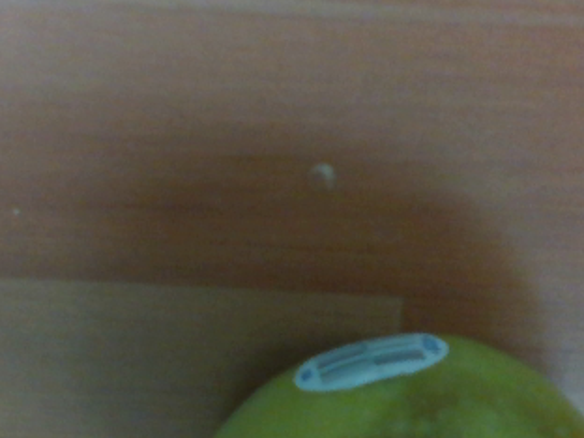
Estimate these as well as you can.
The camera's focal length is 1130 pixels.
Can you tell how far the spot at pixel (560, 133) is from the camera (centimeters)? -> 15.9 cm or so.
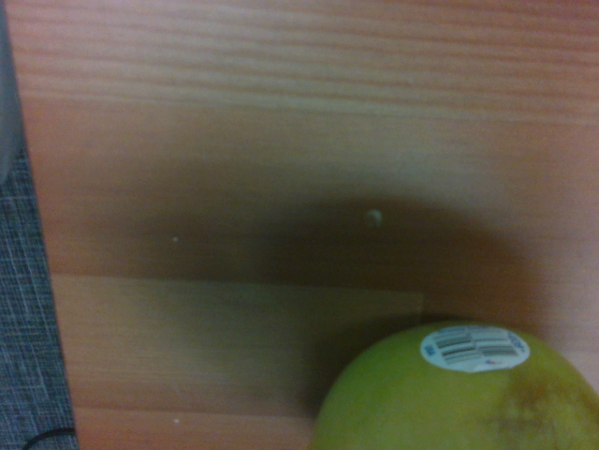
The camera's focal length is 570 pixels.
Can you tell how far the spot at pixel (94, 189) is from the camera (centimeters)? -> 11.8 cm or so.
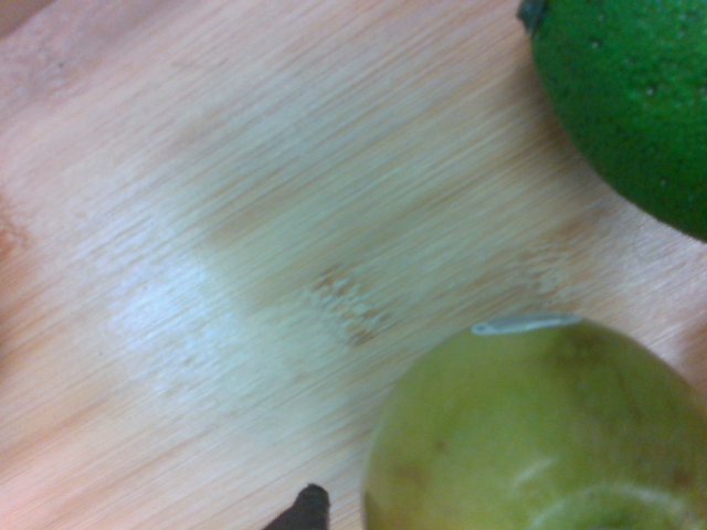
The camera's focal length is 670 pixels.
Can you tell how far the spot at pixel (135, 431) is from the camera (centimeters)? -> 15.5 cm or so.
